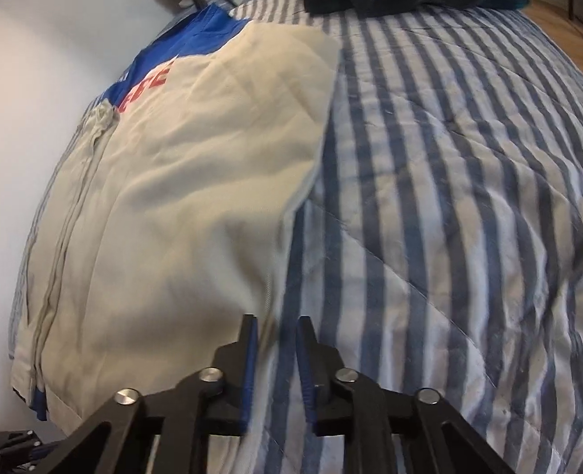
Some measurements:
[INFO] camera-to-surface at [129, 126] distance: 32.1 cm
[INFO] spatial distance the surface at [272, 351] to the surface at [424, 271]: 8.8 cm
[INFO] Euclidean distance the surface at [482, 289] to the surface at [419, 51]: 19.7 cm
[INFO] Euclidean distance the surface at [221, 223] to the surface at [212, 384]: 9.8 cm
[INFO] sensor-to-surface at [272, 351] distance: 13.5 cm
